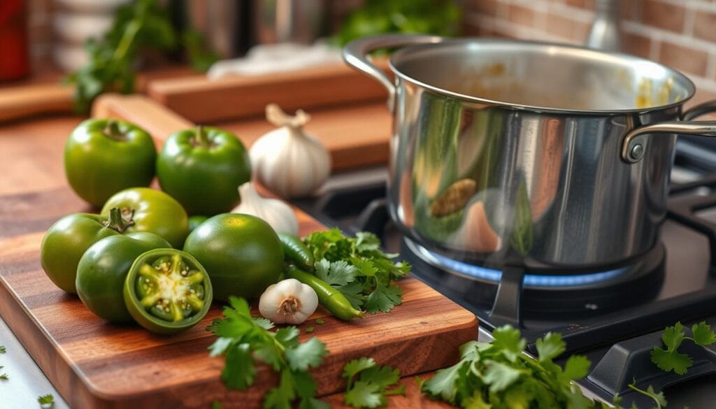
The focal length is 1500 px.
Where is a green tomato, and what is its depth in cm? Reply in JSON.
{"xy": [237, 254], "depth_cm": 99.3}
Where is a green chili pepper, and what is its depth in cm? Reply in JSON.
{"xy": [326, 294], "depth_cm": 100.4}
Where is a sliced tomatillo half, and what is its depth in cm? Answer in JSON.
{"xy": [168, 291], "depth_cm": 94.9}
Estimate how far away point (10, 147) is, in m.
1.416
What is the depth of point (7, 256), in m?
1.083
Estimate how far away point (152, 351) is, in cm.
94.0
